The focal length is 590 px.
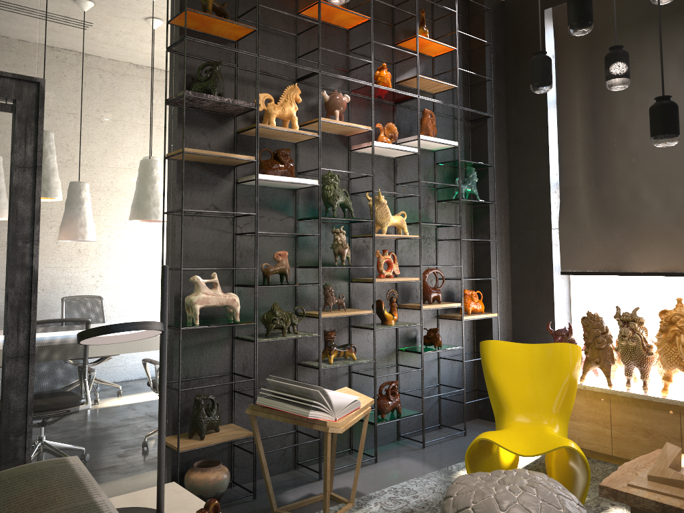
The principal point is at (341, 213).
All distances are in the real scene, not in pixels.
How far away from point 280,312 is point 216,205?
2.63 ft

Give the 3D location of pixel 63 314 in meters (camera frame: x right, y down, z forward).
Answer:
(-1.53, 0.55, 3.24)

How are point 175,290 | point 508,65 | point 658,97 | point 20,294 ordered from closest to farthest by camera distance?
point 658,97 → point 20,294 → point 175,290 → point 508,65

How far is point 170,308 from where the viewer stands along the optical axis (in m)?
3.62

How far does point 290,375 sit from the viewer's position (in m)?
4.09

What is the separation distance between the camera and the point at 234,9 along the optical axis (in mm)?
3991

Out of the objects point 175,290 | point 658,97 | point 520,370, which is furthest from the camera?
point 520,370

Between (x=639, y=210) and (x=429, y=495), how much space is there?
2702mm

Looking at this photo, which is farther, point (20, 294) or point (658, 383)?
point (658, 383)

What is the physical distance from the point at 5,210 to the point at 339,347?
2.25m

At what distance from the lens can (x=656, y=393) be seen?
398 centimetres

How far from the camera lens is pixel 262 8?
414 centimetres

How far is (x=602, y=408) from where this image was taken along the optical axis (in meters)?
4.17

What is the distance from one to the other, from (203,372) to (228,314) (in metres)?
0.39

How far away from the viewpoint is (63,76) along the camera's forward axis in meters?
3.32

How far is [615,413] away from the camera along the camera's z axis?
4.10 metres

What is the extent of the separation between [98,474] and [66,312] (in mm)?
930

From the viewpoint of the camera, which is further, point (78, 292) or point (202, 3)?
point (202, 3)

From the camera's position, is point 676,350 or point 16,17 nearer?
point 16,17

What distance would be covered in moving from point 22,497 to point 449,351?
431 centimetres

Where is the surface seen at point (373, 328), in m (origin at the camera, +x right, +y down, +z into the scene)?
(0.23, 0.83, 4.25)

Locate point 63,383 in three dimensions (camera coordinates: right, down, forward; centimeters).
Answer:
(-152, 92, 322)

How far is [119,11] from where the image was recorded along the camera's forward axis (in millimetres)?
3551
